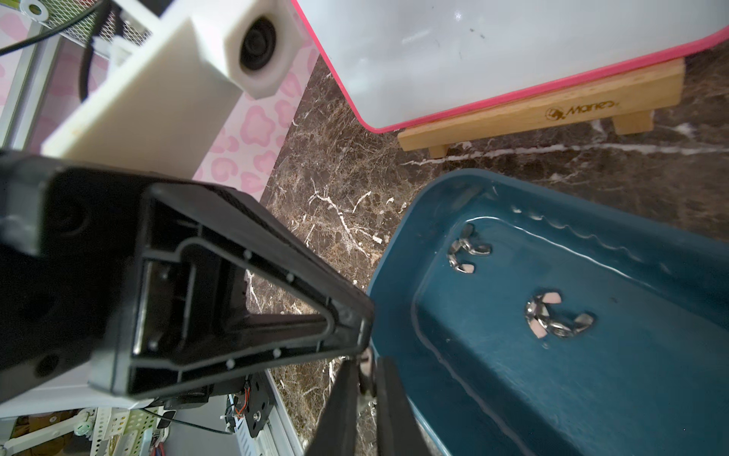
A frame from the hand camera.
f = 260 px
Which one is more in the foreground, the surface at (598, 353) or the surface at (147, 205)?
The surface at (147, 205).
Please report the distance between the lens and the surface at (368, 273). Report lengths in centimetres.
33.2 cm.
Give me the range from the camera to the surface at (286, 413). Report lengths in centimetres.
37.2 cm.
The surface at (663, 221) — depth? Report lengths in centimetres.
16.6 cm.
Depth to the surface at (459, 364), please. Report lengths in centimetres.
22.5 cm.
